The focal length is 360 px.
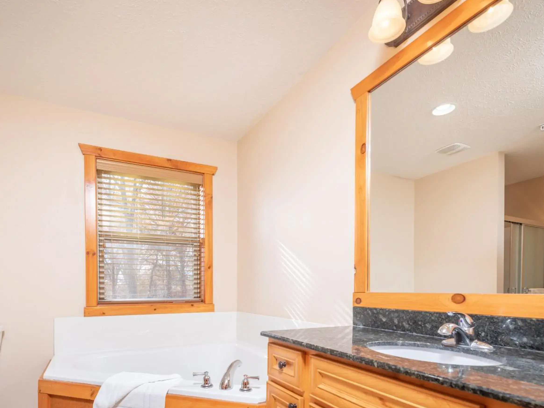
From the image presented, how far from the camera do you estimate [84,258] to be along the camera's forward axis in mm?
2661

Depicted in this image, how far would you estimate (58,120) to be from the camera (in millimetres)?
2675

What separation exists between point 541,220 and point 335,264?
970 mm

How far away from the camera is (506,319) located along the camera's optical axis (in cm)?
121

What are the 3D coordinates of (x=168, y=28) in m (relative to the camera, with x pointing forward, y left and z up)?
(1.91, 0.57, 0.95)

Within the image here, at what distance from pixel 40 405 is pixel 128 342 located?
2.62 ft

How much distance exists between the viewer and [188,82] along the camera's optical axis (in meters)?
2.44

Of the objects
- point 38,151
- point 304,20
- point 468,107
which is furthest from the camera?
point 38,151

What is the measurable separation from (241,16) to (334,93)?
0.66 m

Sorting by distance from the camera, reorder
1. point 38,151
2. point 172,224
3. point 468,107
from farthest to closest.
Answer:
point 172,224
point 38,151
point 468,107

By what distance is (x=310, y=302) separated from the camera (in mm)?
2207

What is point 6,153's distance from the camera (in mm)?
2478

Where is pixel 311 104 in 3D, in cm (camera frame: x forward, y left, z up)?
(232, -25, 63)

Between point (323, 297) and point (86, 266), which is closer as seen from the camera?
point (323, 297)

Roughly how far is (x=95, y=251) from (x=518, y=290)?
8.63ft

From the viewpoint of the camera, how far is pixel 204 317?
3.07m

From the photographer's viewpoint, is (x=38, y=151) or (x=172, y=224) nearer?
(x=38, y=151)

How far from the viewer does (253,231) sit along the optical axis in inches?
120

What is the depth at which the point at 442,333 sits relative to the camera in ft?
3.93

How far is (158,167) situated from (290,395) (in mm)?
2263

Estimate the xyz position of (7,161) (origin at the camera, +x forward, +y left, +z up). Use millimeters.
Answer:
(2476, 1949, 314)

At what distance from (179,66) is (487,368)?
216 cm

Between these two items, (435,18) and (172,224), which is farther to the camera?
(172,224)
